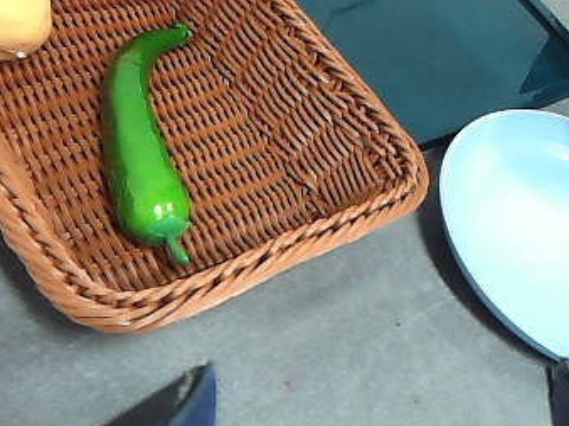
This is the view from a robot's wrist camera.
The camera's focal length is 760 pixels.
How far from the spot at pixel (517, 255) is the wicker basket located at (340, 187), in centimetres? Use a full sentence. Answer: The distance separating the wicker basket located at (340, 187) and the spot at pixel (517, 255) is roughly 12.6 cm.
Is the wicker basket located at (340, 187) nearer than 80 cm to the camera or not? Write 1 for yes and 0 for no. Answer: 1
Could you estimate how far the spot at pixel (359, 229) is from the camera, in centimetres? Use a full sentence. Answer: From the lens, the spot at pixel (359, 229) is about 35.1 cm away.
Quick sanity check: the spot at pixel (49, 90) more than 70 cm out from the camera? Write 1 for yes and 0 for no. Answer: 0
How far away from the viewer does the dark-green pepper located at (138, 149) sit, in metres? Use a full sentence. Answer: The dark-green pepper located at (138, 149) has a depth from the camera of 0.370 m.
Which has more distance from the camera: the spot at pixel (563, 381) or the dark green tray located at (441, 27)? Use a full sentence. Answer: In terms of distance to the camera, between the dark green tray located at (441, 27) and the spot at pixel (563, 381) the larger belongs to the dark green tray located at (441, 27).
